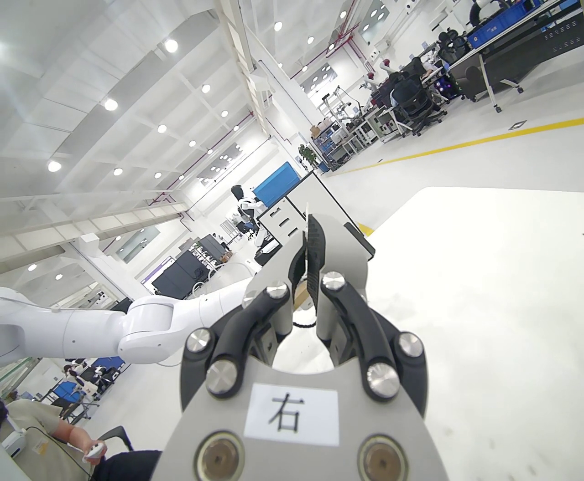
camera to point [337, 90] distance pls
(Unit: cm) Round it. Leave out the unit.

584

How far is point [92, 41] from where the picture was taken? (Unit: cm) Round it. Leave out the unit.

208

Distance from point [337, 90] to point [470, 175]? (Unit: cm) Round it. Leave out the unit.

535

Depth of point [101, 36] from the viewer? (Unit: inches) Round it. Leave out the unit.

82

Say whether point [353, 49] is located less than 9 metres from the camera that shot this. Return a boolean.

true

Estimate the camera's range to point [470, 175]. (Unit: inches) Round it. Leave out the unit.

65

